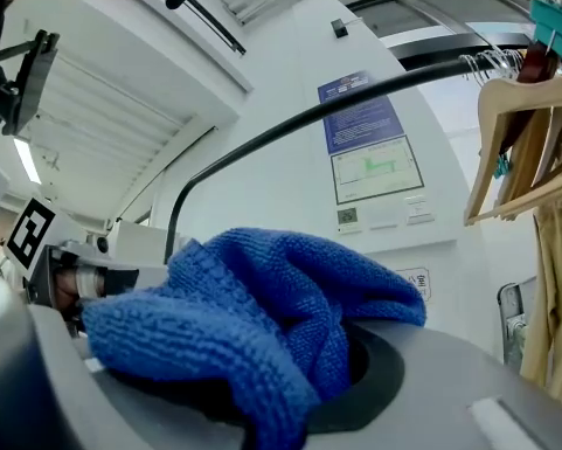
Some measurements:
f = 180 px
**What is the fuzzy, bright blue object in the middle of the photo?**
It is a blue knitted or towel-like piece of fabric.

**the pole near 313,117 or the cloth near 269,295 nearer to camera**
The cloth

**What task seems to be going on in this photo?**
A robot or gripper seems to be handling a soft fabric item near a clothes rack.

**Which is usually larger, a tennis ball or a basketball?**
A basketball is usually larger than a tennis ball.

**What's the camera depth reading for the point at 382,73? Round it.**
0.57 meters

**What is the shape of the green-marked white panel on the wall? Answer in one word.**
Rectangular

